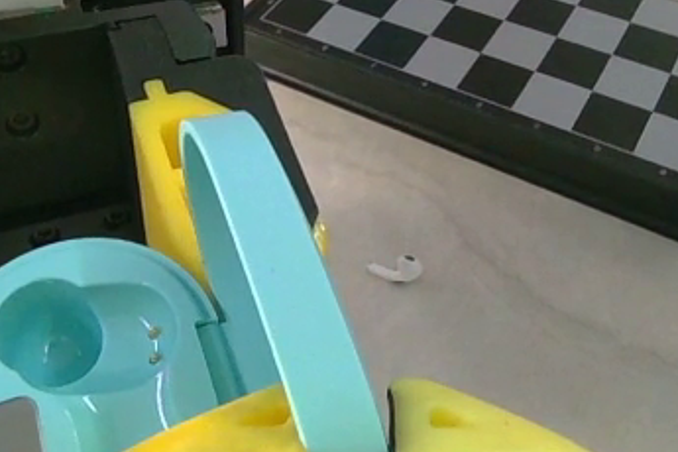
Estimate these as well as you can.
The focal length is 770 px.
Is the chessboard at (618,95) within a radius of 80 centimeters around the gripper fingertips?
yes
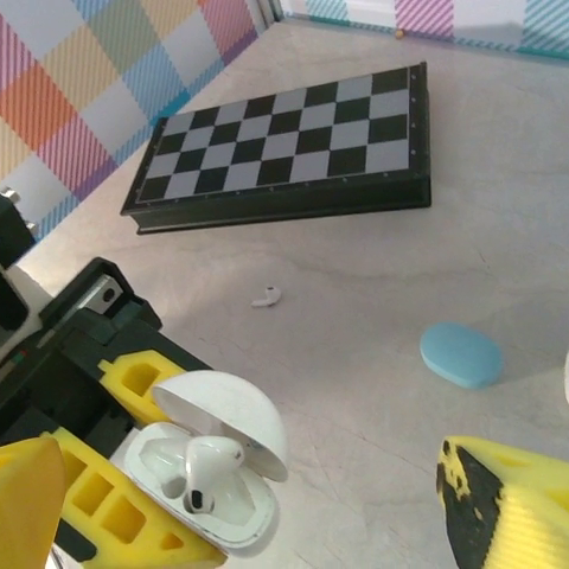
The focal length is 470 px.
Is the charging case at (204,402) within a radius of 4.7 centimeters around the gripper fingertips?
yes
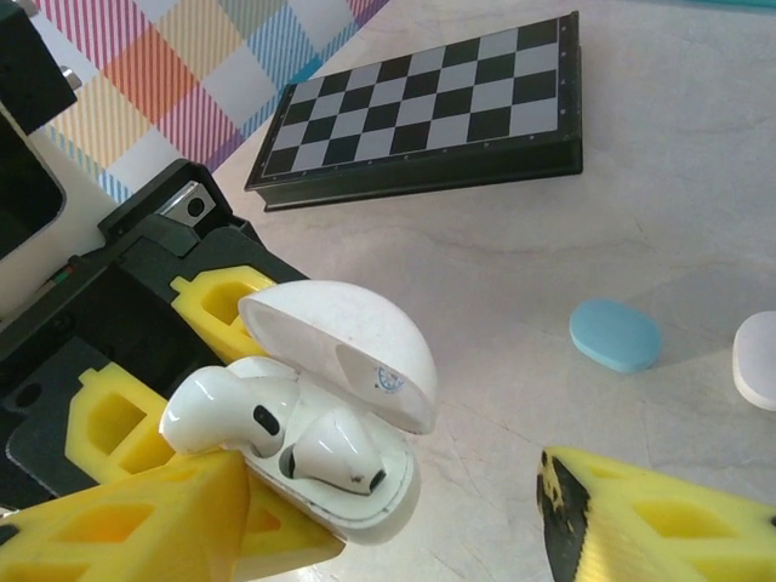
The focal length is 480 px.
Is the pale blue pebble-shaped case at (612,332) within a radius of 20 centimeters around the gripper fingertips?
no
